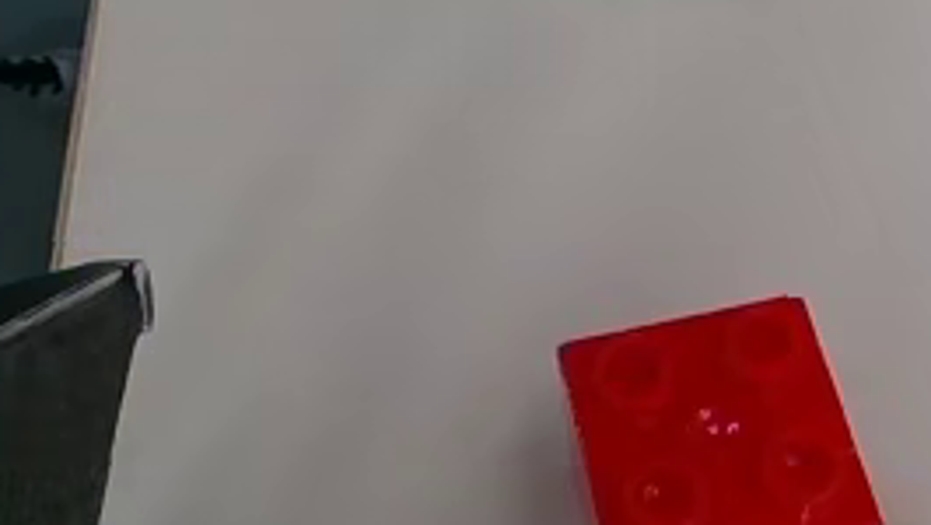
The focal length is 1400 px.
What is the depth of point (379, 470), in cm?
19.1
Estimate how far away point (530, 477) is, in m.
0.189
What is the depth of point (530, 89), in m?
0.231
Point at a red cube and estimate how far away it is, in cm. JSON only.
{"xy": [726, 484], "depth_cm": 14.8}
